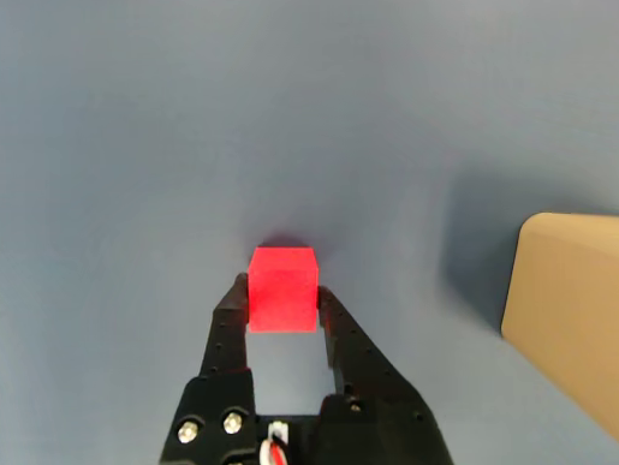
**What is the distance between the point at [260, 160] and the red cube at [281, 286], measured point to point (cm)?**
5.9 cm.

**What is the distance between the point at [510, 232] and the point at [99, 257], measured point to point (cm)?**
20.3 cm.

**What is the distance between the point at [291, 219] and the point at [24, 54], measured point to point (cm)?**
14.6 cm.

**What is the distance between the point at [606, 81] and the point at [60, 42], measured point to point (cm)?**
24.1 cm.

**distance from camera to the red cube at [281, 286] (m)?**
0.127 m.

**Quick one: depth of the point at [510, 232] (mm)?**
146 mm.

